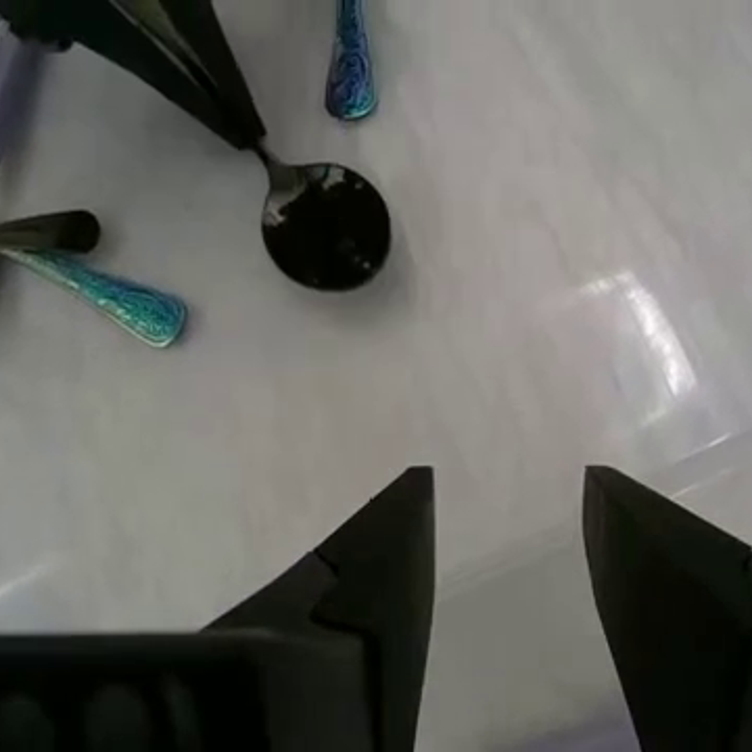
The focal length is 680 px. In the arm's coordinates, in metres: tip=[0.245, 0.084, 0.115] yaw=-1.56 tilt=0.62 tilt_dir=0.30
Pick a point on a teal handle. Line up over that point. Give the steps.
Teal handle: at (149, 312)
Spot straight below the gripper: (554, 517)
Offset right in the picture ≈ -0.147 m
Offset up in the picture ≈ 0.076 m
Picture right, in the arm's axes = (cos(yaw), sin(yaw)) = (cos(-1.56), sin(-1.56)) = (0.011, -1.000)
Picture up, in the arm's axes = (-sin(yaw), cos(yaw)) = (1.000, 0.011)
Move = offset right × picture right + offset up × picture up = -0.147 × (0.011, -1.000) + 0.076 × (1.000, 0.011) = (0.074, 0.148) m
Target = tip + move = (0.245, 0.084) + (0.074, 0.148) = (0.319, 0.232) m
Distance to move = √(0.074² + 0.148²) = 0.165 m
Lined up before moving (within 0.02 m)? 0.165 ≥ 0.02, so no
